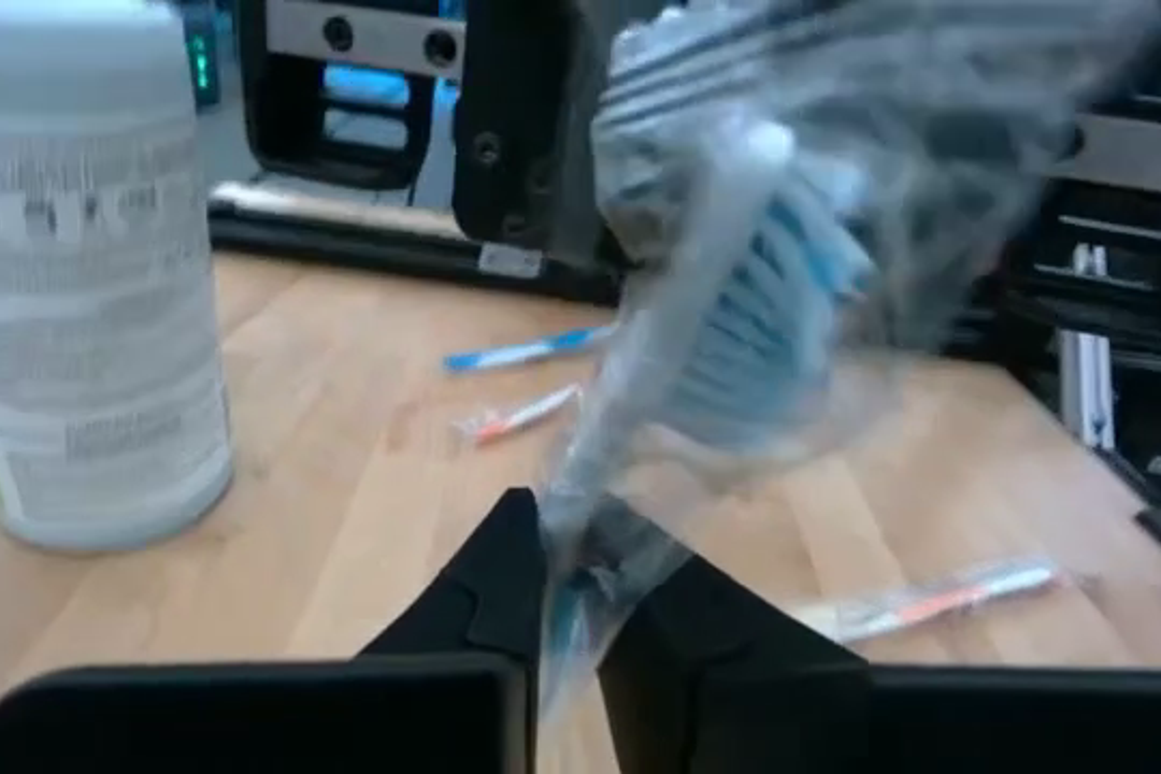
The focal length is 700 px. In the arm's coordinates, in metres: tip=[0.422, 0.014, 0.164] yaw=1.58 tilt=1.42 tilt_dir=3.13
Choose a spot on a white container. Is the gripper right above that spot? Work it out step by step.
White container: pixel (13, 99)
Where the gripper would land: (560, 515)
Gap right in the image ~ -0.159 m
Gap up in the image ~ 0.137 m
Image right, in the arm's axes = (cos(yaw), sin(yaw)) = (cos(1.58), sin(1.58)) = (-0.009, 1.000)
Image up, in the arm's axes = (-sin(yaw), cos(yaw)) = (-1.000, -0.009)
Move = gap right * image right + gap up * image up = -0.159 * (-0.009, 1.000) + 0.137 * (-1.000, -0.009) = (-0.136, -0.160) m
Goal = tip + move = (0.422, 0.014) + (-0.136, -0.160) = (0.286, -0.146) m
Length of the move = sqrt((-0.136)**2 + (-0.160)**2) = 0.210 m
Lined up (within 0.02 m)? 0.210 >= 0.02, so no
